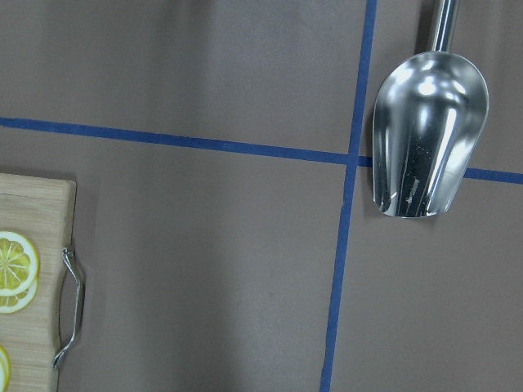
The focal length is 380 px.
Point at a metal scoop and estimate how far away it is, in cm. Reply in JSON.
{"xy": [431, 108], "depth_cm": 32.0}
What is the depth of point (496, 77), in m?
0.349
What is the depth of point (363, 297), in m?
0.361
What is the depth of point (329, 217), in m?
0.359
